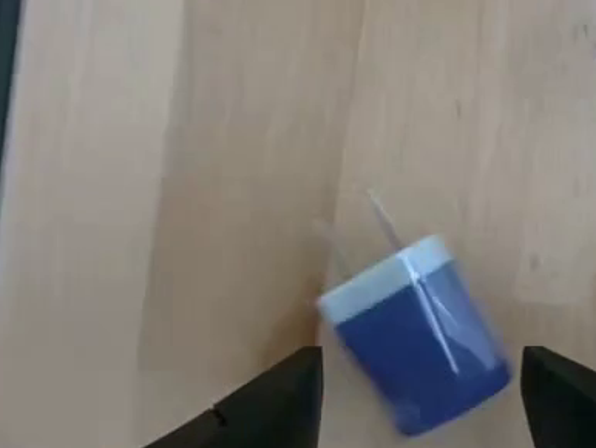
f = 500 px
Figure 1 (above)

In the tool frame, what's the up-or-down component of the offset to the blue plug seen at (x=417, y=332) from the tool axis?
up: 1.3 centimetres
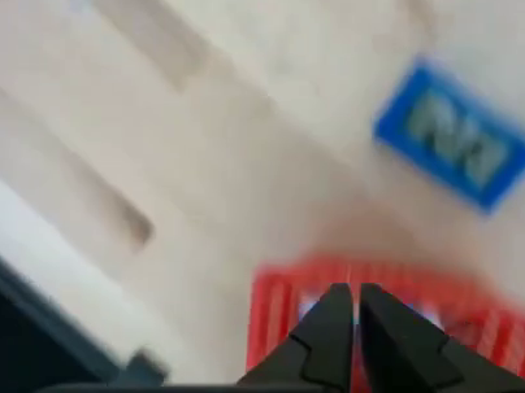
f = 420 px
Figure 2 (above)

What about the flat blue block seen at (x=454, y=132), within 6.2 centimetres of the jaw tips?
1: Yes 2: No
2
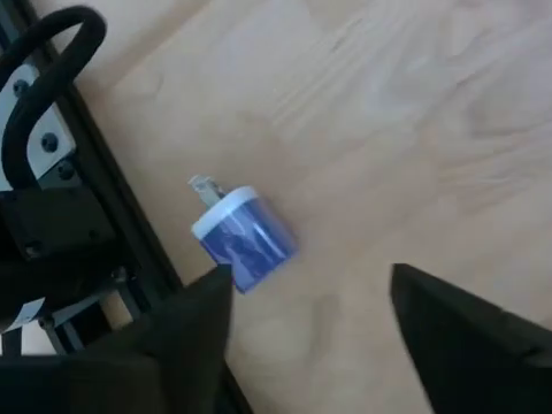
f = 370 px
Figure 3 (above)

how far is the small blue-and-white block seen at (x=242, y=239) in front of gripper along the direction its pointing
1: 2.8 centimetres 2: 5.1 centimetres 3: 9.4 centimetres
2
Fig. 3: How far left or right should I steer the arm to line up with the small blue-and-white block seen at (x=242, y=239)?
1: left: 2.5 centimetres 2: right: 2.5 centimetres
1
